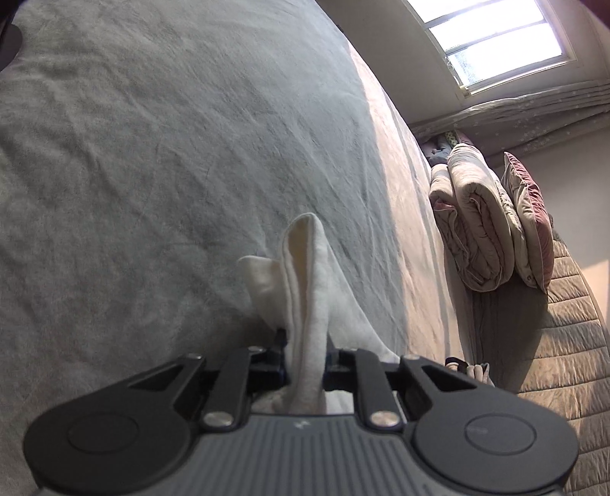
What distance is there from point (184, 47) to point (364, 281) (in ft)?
1.193

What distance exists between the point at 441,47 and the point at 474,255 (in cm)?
188.3

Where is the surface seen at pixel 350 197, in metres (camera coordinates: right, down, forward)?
(0.073, -0.104, 0.404)

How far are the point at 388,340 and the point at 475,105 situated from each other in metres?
2.218

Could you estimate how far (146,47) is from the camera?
0.589 feet

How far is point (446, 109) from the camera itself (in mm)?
1838

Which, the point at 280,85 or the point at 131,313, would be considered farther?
the point at 280,85

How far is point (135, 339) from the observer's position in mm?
138

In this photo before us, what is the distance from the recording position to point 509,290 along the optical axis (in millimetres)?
1042

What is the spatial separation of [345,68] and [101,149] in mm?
821

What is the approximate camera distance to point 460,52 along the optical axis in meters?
1.575

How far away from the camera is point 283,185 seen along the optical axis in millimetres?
289

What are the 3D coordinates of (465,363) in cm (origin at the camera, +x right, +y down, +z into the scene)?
(38.6, 22.1, 56.2)

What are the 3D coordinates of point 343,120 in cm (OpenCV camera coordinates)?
(8.5, -29.3, 50.5)

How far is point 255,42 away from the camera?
0.337 m

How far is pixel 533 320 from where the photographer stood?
0.888 meters

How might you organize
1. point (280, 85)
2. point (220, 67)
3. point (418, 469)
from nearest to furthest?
point (418, 469), point (220, 67), point (280, 85)

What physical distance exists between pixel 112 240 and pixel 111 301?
3.6 cm

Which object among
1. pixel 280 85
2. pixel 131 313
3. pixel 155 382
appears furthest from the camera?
pixel 280 85

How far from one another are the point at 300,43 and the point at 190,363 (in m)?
0.677

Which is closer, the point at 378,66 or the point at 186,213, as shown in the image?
the point at 186,213

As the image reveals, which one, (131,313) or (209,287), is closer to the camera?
(131,313)

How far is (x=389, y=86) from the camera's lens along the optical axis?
1.876m
